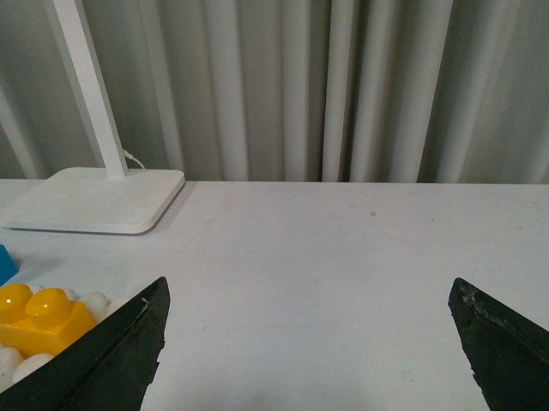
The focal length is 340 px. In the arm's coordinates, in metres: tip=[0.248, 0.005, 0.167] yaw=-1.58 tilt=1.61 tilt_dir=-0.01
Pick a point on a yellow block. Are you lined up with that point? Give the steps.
Yellow block: at (43, 321)
Spot straight below the gripper: below the picture
Error right in the picture: about -0.168 m
Error up in the picture: about 0.086 m
Picture right, in the arm's axes = (cos(yaw), sin(yaw)) = (cos(-1.58), sin(-1.58)) = (-0.009, -1.000)
Picture up, in the arm's axes = (-sin(yaw), cos(yaw)) = (1.000, -0.009)
Move = error right * picture right + error up * picture up = -0.168 * (-0.009, -1.000) + 0.086 * (1.000, -0.009) = (0.088, 0.167) m
Goal = tip + move = (0.248, 0.005) + (0.088, 0.167) = (0.336, 0.172) m
Length of the move = sqrt(0.088^2 + 0.167^2) = 0.189 m
Lined up (within 0.02 m)? 0.189 >= 0.02, so no
